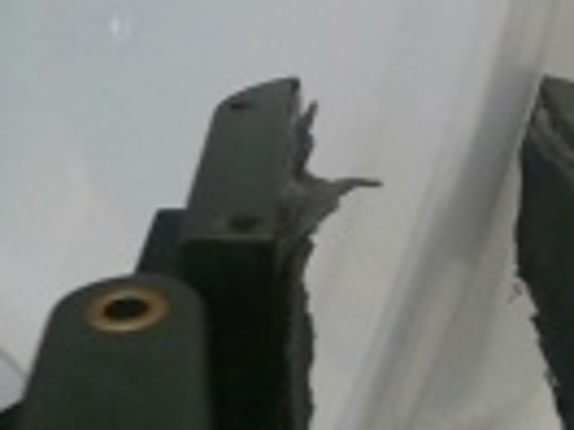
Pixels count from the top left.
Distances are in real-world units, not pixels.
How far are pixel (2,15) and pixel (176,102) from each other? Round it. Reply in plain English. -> I get 2 inches.
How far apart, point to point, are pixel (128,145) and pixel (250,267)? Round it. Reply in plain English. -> ~4 inches
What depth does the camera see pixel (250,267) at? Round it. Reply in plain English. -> Roughly 3 inches.
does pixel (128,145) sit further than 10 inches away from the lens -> nope
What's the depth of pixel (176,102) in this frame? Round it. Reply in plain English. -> Its depth is about 6 inches.
